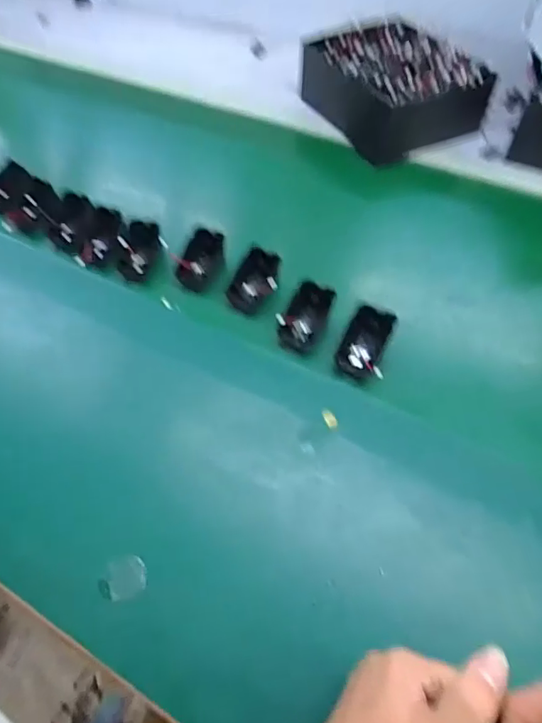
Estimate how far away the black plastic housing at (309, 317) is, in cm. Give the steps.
Edge pixels: (317, 283), (289, 350)
True size ≈ 7.5 cm
Size in pixels = √((317 - 289)² + (350 - 283)²) = 73 px
Focal length ≈ 490 px
Distance from the camera = focal length · true size / size in pixels = 490 · 7.5 / 73 = 50.3 cm
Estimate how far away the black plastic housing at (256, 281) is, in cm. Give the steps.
Edge pixels: (272, 253), (238, 312)
True size ≈ 7.5 cm
Size in pixels = √((272 - 238)² + (312 - 253)²) = 68 px
Distance from the camera = focal length · true size / size in pixels = 490 · 7.5 / 68 = 54.0 cm
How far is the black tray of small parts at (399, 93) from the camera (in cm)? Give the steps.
Edge pixels: (299, 89), (493, 89)
True size ≈ 28.5 cm
Size in pixels = 493 - 299 = 194 px
Distance from the camera = focal length · true size / size in pixels = 490 · 28.5 / 194 = 72.0 cm
